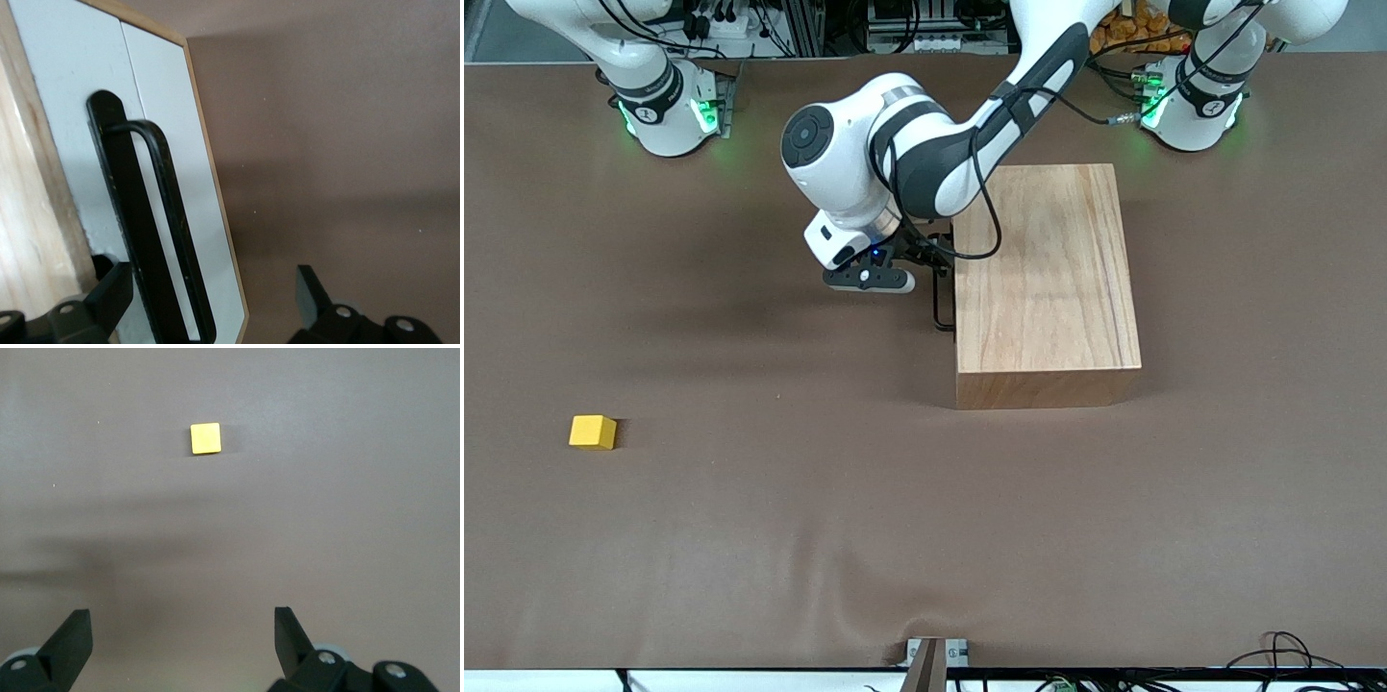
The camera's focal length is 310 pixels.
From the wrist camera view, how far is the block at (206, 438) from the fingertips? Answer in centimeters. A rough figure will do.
42 cm
